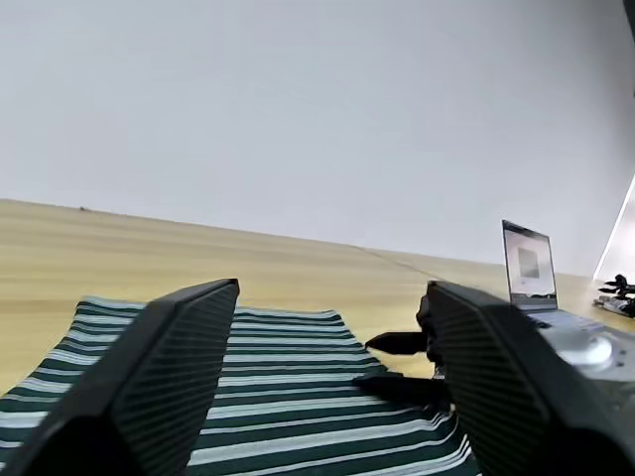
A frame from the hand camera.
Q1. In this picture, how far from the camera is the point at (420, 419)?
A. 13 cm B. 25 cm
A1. B

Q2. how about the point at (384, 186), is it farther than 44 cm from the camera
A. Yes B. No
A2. A

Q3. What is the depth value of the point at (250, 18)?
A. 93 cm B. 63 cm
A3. B

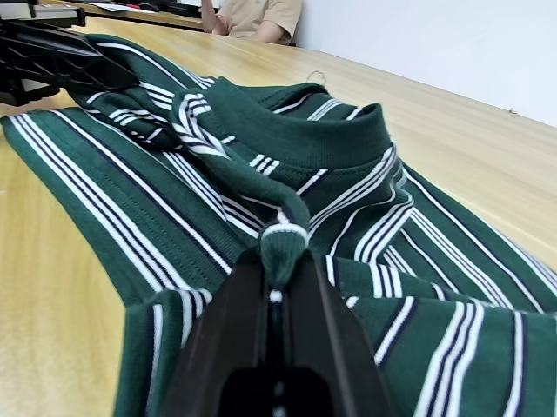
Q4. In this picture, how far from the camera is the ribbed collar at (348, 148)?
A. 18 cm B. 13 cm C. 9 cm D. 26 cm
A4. B

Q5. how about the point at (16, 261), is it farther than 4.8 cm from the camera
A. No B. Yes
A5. B

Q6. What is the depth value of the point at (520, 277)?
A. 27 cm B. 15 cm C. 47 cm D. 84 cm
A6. B

